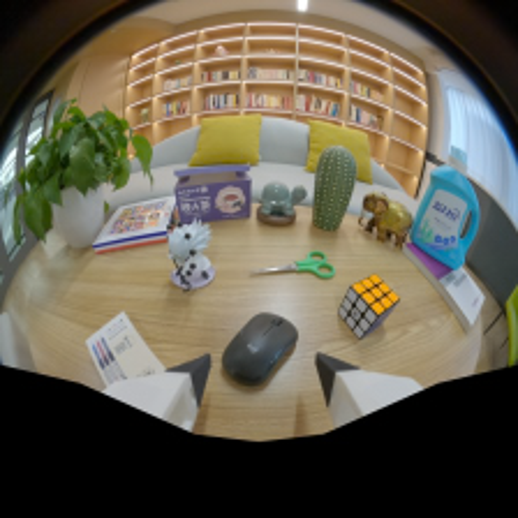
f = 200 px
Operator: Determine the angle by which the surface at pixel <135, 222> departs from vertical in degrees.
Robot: 89 deg.
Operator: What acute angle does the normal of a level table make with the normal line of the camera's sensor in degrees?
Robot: 51 deg.
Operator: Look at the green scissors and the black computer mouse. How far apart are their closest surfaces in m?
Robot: 0.093 metres.
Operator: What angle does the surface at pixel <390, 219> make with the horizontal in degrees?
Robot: 82 deg.
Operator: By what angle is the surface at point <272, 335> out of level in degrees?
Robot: 17 deg.
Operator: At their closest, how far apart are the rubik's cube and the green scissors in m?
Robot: 0.065 metres.
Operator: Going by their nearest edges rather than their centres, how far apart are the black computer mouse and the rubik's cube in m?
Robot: 0.068 metres.
